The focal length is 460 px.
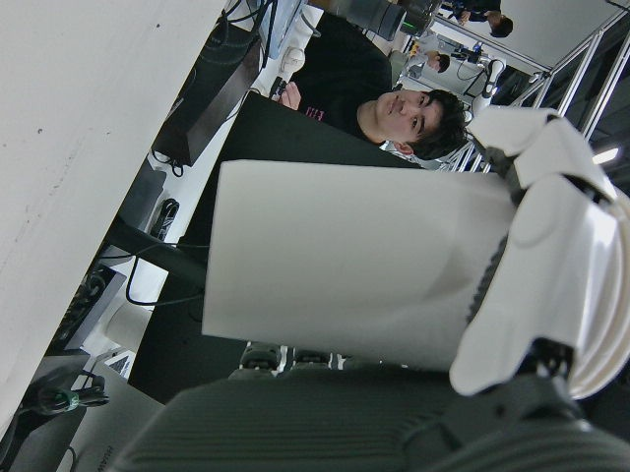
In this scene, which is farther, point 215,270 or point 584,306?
point 215,270

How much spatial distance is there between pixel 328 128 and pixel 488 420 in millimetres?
622

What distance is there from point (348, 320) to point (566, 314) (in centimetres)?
5.4

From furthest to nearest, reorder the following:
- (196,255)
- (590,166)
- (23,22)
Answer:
(196,255) → (23,22) → (590,166)

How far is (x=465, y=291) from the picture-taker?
11.8cm

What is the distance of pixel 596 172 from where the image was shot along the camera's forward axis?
0.099m

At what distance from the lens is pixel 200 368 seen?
74.3 centimetres

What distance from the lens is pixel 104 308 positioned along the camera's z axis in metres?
0.765

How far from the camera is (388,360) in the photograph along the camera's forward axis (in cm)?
12.6

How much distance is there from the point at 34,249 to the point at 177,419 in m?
0.397

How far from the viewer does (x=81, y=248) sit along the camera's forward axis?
1.633 feet

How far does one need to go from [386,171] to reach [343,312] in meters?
0.041

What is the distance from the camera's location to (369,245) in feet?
0.398

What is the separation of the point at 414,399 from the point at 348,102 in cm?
134.6

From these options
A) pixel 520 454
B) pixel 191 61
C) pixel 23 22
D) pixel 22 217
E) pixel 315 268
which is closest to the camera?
pixel 520 454

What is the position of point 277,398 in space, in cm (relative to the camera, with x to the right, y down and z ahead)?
(-0.9, 3.7, 10.7)

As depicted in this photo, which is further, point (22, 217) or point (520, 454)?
point (22, 217)

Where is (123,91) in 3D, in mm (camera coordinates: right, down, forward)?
(-186, -142, 439)

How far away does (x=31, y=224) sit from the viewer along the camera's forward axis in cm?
40.4

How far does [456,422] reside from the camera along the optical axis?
9.0 cm

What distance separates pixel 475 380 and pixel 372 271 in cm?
3.9

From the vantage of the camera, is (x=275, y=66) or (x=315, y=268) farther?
(x=275, y=66)

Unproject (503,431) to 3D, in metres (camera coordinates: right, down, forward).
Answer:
(0.034, 0.035, 0.082)
